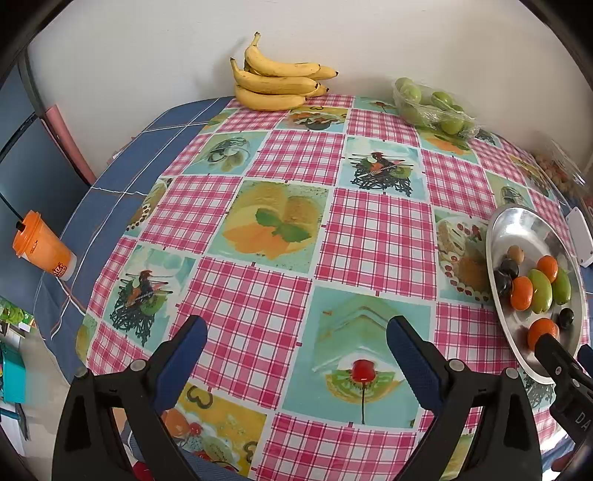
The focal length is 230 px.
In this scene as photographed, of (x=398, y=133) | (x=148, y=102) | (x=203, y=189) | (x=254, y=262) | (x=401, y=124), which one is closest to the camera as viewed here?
(x=254, y=262)

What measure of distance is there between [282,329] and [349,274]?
0.080 metres

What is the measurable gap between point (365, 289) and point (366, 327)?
35 millimetres

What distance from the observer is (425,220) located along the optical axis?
231 mm

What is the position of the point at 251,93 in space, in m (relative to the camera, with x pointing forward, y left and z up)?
(0.385, 0.093, 0.339)

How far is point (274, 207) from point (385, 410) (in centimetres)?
23.7

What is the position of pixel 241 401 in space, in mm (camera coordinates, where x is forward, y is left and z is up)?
(159, 45, -124)

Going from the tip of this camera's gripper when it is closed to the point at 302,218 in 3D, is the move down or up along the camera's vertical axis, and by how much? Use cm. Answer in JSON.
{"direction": "up", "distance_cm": 7.4}

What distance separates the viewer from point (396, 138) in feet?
1.021

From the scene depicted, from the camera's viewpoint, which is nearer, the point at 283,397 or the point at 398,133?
the point at 283,397

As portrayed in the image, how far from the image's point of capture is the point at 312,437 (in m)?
0.139

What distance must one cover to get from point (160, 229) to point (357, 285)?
255 mm

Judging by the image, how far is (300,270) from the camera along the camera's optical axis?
217 mm

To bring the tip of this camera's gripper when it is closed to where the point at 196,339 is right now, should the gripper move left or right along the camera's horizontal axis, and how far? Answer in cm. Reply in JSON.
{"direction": "left", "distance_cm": 4.6}

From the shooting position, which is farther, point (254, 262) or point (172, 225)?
point (172, 225)

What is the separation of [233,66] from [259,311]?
463mm

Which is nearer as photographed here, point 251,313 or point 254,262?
point 251,313

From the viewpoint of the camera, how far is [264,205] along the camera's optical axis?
26.3 centimetres

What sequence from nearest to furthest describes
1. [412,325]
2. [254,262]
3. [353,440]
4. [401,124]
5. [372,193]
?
[353,440]
[412,325]
[254,262]
[372,193]
[401,124]

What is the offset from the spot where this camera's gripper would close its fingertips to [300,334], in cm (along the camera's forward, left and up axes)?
(5.5, -0.4, -3.3)

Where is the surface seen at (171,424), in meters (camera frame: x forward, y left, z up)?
(0.147, 0.119, -0.163)

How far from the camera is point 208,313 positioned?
7.94 inches

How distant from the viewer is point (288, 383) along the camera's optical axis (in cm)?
16.5

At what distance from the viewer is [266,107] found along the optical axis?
0.386m

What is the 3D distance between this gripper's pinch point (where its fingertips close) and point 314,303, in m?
0.071

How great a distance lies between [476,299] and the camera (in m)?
0.177

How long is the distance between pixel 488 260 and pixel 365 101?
41.4 centimetres
